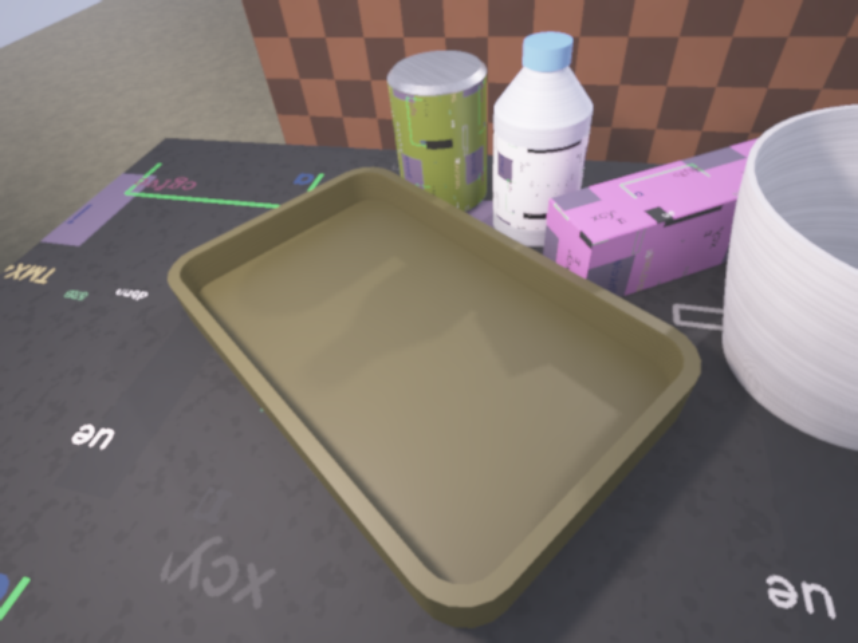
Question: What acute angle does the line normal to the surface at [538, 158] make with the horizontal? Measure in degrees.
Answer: 0 deg.

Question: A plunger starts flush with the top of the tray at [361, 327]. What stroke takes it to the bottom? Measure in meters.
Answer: 0.027 m.

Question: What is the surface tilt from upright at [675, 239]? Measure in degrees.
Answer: 0 deg.

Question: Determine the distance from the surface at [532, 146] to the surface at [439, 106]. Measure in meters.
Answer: 0.075 m.

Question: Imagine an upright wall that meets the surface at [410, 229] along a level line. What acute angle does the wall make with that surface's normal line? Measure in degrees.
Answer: 0 deg.

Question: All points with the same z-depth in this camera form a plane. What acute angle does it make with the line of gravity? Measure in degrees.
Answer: 47 deg.

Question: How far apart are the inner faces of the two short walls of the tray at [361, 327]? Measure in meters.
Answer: 0.294 m.

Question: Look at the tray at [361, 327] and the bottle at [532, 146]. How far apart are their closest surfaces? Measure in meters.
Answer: 0.030 m.

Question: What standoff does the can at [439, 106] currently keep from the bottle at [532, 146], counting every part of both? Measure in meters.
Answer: 0.016 m.

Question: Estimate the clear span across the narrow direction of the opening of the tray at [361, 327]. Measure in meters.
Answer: 0.177 m.

